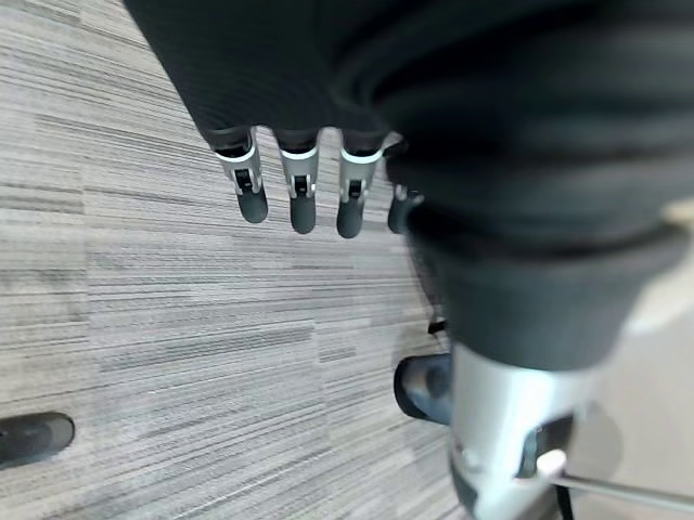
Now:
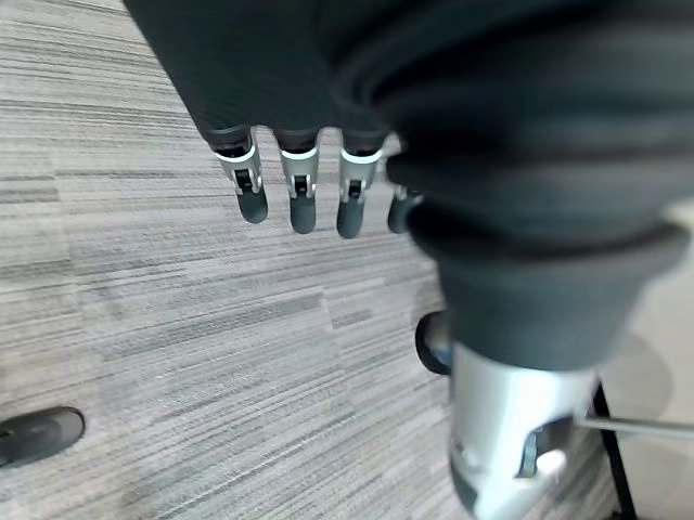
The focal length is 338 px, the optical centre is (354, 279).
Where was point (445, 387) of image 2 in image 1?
[417, 430]
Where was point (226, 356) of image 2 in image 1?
[217, 378]
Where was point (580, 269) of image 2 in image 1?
on the gripper
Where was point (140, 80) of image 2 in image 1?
[173, 115]
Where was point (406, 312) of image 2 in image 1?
[387, 354]
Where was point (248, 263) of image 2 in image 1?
[249, 291]
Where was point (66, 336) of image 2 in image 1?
[69, 343]
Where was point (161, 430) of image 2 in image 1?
[146, 446]
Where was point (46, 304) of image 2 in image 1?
[55, 311]
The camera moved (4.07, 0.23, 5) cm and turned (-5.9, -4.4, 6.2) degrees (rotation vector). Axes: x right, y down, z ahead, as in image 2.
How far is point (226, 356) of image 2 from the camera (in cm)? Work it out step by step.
Same point in image 1: (217, 378)
Lens distortion: small
Corrected for the turn = (217, 378) rotated by (5.9, 4.4, -6.2) degrees = (258, 351)
Disparity in x = 258 - 226 = 32 px
Pixels from centre = 258 - 354 = -96 px
Depth = (focal length * move right - pixels from centre * move ahead) / disparity = (338 * 4.07 - (-96) * 5) / 32 = (1375.66 - (-480)) / 32 = 1855.66 / 32 = 58.0 cm
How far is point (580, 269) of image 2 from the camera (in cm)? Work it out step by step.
Same point in image 1: it moves with the camera, so can't triangulate
Estimated depth ≈ 5.3 cm
